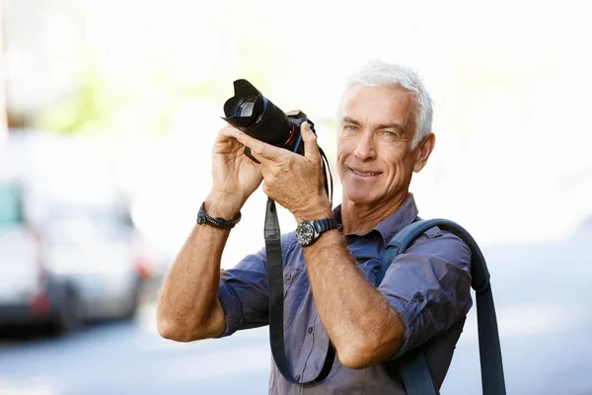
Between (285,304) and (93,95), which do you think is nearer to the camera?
(285,304)

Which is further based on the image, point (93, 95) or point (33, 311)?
point (93, 95)

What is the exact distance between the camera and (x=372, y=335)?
3052 millimetres

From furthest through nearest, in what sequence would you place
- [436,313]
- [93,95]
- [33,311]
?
[93,95] → [33,311] → [436,313]

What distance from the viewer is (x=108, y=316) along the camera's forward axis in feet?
55.7

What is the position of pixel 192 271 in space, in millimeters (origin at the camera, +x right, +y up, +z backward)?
(-249, -178, -3658)

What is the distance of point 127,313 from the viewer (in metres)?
16.9

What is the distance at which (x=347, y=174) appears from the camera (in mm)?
3913

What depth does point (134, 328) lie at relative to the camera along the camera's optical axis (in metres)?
16.8

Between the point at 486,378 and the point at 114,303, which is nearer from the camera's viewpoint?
the point at 486,378

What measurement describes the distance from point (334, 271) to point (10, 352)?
1203cm

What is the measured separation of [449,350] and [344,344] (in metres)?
0.51

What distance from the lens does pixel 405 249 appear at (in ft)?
11.3

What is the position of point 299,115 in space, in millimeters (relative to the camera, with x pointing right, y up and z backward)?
(8, 196, -3596)

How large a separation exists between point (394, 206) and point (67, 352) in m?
11.1

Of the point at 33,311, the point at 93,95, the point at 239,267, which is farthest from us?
the point at 93,95

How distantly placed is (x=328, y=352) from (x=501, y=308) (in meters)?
14.9

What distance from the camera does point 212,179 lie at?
12.2ft

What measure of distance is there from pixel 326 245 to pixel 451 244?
372 millimetres

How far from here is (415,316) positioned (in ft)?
10.4

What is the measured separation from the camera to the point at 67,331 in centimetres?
1580

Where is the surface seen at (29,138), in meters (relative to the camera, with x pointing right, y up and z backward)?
(-3.03, 0.67, -17.19)

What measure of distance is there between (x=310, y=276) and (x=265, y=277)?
81 cm
